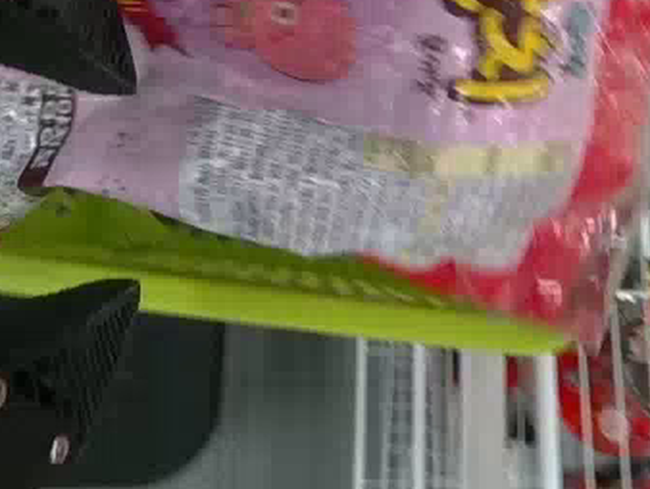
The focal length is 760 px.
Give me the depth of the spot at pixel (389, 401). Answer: Maybe 105.6 centimeters.
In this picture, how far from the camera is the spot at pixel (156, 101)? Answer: Estimated at 19.1 centimeters.
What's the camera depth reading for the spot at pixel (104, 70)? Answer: 15.7 centimeters from the camera.
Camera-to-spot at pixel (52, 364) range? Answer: It's about 15.1 centimeters away.
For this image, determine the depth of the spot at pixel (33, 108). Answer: Its depth is about 18.7 centimeters.
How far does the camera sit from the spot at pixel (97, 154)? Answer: 18.9 centimeters.
